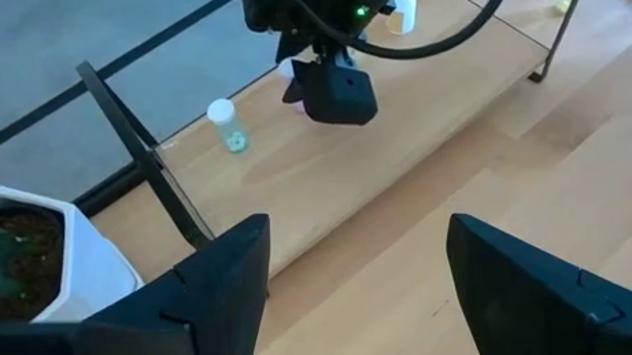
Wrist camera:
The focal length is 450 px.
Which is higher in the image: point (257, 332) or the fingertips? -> The fingertips are higher in the image.
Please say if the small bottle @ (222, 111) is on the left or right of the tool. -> Left.
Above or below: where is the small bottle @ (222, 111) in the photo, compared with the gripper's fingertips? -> In the photo, the small bottle @ (222, 111) is above the gripper's fingertips.
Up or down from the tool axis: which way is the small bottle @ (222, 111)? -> The gripper should go down.
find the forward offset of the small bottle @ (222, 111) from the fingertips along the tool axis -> Still 31.7 centimetres.
